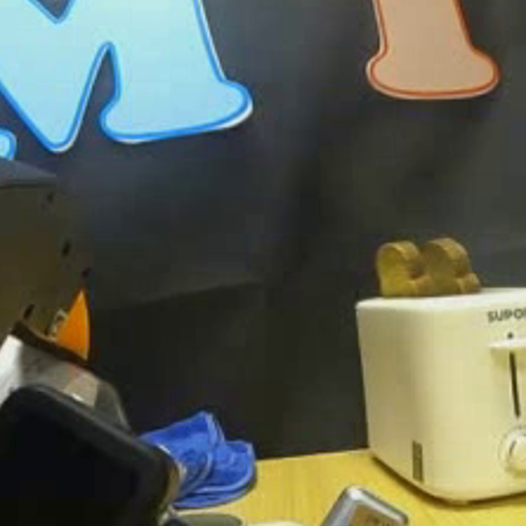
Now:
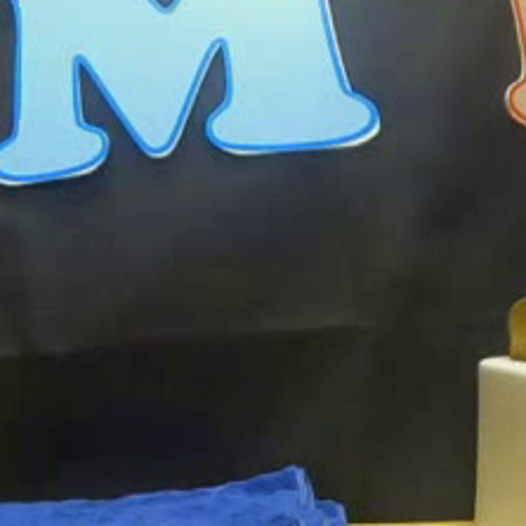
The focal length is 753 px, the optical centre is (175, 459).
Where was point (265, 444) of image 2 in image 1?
[174, 394]
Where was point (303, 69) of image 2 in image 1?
[182, 62]
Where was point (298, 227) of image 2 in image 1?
[186, 202]
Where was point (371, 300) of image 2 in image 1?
[256, 261]
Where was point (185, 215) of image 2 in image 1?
[85, 200]
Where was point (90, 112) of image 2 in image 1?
out of view
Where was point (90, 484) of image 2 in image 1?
hidden
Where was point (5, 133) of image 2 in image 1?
out of view
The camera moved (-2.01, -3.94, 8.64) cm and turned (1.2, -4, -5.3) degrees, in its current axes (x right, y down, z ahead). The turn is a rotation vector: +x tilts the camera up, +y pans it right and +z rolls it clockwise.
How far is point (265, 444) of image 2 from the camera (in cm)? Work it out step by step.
Match in image 1: (174, 394)
Lens distortion: too large to triangulate
Depth ≈ 66.5 cm
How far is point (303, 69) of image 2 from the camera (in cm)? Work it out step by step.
Match in image 1: (182, 62)
Lens distortion: too large to triangulate
Depth ≈ 58.2 cm
